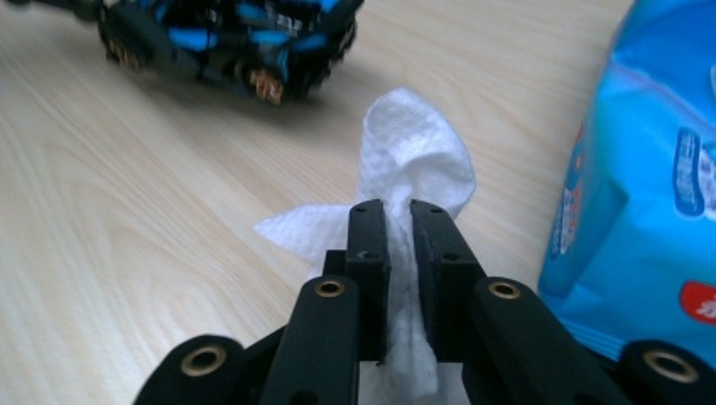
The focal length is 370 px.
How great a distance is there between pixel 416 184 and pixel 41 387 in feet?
0.50

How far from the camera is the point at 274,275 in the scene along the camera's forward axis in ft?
0.50

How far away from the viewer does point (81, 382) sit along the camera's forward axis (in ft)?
0.43

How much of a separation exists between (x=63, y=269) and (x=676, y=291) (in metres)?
0.22

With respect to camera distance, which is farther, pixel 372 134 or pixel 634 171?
pixel 372 134

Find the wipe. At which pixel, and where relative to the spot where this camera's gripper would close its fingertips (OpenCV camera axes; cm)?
(414, 161), offset (1.0, -2.0, 1.0)

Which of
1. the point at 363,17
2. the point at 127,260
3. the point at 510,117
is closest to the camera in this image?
the point at 127,260

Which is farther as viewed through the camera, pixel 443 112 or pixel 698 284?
pixel 443 112

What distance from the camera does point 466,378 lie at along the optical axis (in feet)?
0.23

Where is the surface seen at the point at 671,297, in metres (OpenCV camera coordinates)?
(0.081, 0.025, 0.094)

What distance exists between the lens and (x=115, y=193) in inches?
7.15

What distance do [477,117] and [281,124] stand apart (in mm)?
108

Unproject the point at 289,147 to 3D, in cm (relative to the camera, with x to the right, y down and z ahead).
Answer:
(-3.6, -2.9, 19.4)

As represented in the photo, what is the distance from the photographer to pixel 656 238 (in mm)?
91

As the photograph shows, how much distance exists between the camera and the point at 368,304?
74 millimetres

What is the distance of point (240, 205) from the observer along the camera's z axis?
0.17 meters

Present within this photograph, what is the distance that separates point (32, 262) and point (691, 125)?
255 mm

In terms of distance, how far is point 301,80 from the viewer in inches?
6.89
